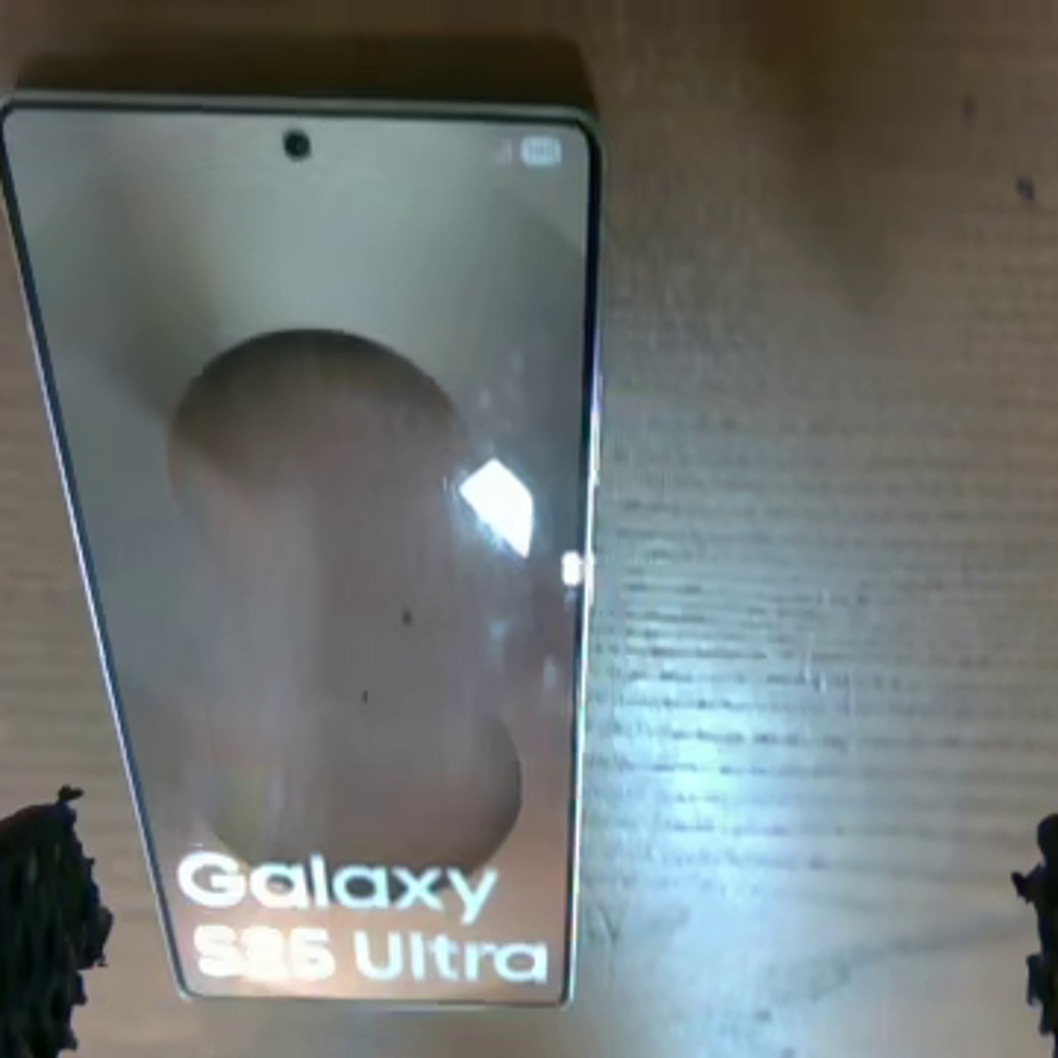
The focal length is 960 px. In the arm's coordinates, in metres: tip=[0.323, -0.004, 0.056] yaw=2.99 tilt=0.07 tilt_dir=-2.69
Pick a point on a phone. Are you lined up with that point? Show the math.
Phone: at (330, 530)
Where the gripper would land: (558, 595)
Offset right in the picture ≈ -0.034 m
Offset up in the picture ≈ 0.011 m
Picture right, in the arm's axes = (cos(yaw), sin(yaw)) = (cos(2.99), sin(2.99)) = (-0.989, 0.151)
Picture up, in the arm's axes = (-sin(yaw), cos(yaw)) = (-0.151, -0.989)
Move = offset right · picture right + offset up · picture up = -0.034 · (-0.989, 0.151) + 0.011 · (-0.151, -0.989) = (0.032, -0.016) m
New position = tip + move = (0.323, -0.004) + (0.032, -0.016) = (0.355, -0.020) m
Distance to move = √(0.032² + (-0.016)²) = 0.036 m
Lined up (within 0.02 m)? 0.036 ≥ 0.02, so no
